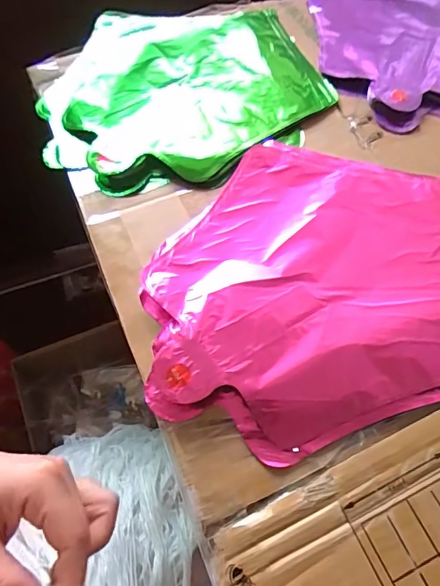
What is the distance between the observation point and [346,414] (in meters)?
0.268

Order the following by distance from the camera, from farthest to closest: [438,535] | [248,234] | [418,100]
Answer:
[418,100] > [248,234] > [438,535]

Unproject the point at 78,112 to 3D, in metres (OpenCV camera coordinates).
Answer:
(-0.127, -0.164, 0.428)

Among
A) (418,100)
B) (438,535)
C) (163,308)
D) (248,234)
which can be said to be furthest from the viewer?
(418,100)

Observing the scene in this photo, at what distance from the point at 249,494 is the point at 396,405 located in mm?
107

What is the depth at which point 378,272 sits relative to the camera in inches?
12.35

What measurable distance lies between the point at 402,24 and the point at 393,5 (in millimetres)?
44

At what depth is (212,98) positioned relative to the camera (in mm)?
431

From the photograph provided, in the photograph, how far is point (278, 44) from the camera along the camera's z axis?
47.2 centimetres

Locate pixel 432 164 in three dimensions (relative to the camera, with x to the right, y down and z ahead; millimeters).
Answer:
(187, -113, 378)

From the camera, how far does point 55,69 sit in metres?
0.491

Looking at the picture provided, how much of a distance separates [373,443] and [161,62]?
0.416 metres

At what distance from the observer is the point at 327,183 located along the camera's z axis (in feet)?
1.188

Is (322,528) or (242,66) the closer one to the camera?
(322,528)

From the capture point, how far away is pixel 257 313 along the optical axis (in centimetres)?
29.9

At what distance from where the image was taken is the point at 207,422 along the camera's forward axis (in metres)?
0.276

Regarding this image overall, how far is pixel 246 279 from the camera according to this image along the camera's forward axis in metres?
0.316

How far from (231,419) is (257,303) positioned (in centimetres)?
8.0

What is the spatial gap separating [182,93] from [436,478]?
1.279ft

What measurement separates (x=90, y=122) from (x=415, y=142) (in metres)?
0.296

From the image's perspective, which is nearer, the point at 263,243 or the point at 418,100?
the point at 263,243

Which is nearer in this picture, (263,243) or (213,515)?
(213,515)

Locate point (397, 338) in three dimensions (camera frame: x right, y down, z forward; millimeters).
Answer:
(119, 31, 284)
